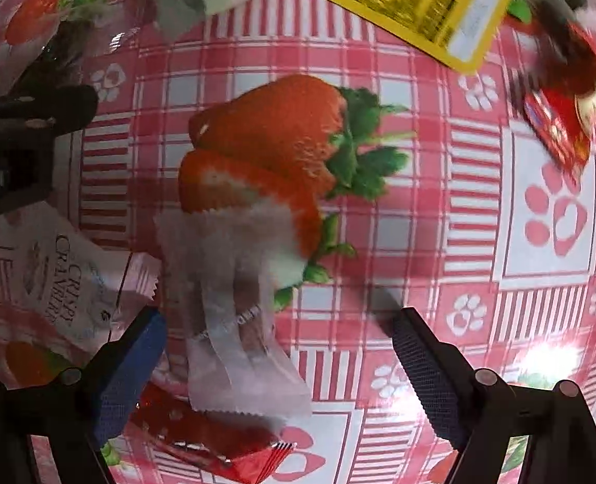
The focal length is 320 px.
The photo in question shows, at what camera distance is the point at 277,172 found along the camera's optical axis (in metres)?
0.132

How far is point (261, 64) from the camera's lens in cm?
12.5

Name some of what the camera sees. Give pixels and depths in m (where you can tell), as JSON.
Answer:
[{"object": "translucent white packet", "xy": [237, 325], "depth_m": 0.136}, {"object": "red packet", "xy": [223, 444]}]

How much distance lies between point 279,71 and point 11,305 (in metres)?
0.213

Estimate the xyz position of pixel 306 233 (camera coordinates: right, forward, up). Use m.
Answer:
(0.003, 0.137, 0.004)

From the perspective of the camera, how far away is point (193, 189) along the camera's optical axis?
132 mm

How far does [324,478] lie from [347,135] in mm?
196

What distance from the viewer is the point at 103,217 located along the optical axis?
0.135 metres

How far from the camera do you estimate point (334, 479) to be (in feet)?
0.533

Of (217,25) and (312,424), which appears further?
(312,424)

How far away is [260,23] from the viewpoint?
0.121 m

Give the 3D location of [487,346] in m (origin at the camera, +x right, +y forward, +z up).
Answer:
(0.103, 0.147, -0.058)

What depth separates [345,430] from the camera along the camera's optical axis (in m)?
0.155

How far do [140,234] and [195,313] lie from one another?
4.4 centimetres

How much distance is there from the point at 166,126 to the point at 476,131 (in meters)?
0.144

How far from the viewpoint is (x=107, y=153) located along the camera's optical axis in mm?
131
